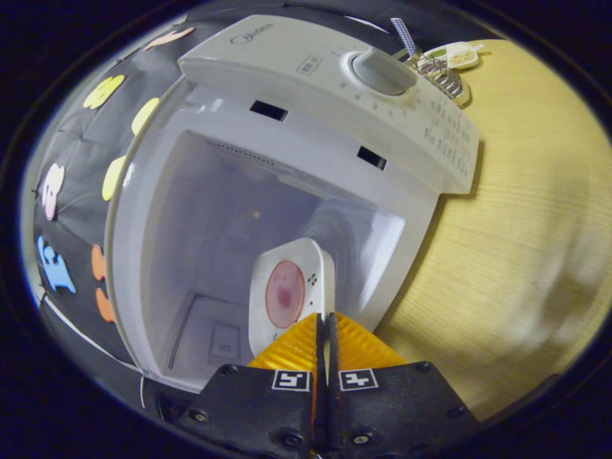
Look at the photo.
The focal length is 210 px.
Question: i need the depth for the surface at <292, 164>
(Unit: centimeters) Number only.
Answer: 11.8

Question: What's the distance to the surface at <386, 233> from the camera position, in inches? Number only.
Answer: 6.6

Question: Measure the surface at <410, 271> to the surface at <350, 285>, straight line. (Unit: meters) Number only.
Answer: 0.062

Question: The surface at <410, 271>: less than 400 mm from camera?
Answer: yes

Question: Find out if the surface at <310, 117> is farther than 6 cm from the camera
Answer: yes

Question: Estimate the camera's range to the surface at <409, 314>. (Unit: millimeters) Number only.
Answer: 157

